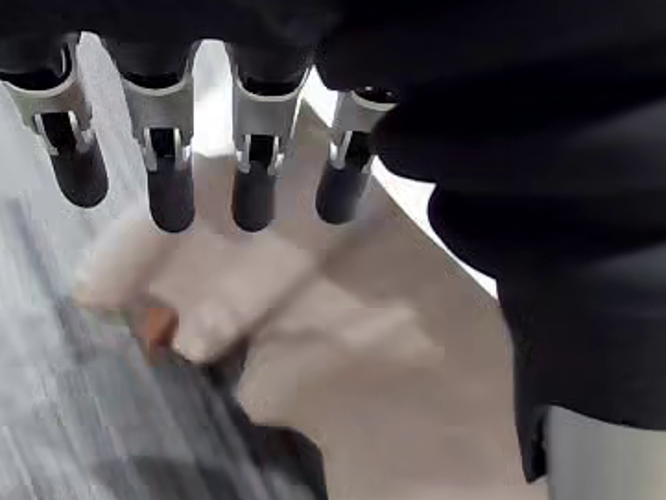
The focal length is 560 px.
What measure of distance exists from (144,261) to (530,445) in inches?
18.62

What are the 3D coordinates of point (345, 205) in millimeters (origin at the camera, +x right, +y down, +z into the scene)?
(3, -12, 165)

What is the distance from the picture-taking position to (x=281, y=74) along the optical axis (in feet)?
0.413

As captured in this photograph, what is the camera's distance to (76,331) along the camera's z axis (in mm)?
576

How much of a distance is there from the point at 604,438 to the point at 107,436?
57.8 centimetres

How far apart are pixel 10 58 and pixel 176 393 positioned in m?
0.556

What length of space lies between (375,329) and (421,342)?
0.036 meters

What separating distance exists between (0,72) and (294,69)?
0.060 metres

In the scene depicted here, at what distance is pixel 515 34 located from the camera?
0.166 ft

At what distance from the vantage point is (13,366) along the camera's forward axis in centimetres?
53.1

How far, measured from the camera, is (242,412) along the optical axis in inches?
24.89

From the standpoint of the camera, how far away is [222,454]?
60.2 centimetres

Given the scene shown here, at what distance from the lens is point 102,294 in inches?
21.88

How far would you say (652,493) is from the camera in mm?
67

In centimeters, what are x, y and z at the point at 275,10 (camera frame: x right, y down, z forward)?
(-0.6, -2.6, 6.3)

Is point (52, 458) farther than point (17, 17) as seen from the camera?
Yes

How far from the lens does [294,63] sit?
12.0 cm

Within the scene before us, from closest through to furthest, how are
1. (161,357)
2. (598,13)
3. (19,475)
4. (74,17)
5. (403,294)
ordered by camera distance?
(598,13), (74,17), (403,294), (19,475), (161,357)

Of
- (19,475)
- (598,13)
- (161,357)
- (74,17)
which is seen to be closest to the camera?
(598,13)

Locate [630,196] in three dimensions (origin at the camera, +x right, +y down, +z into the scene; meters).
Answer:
(0.026, -0.005, 0.054)

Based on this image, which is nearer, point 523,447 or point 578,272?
point 578,272

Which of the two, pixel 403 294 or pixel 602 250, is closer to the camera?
pixel 602 250

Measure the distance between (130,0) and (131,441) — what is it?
0.575 metres
